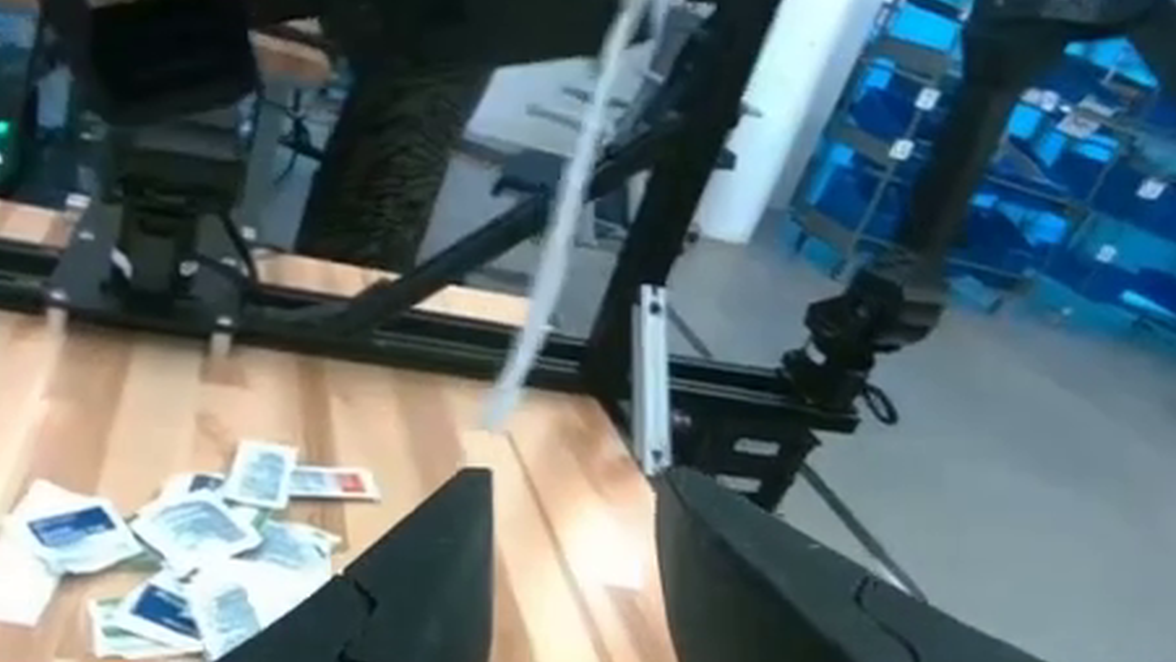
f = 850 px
Operator: Exceeds 72mm in width: the thin white packet located at (71, 527)?
Robot: No
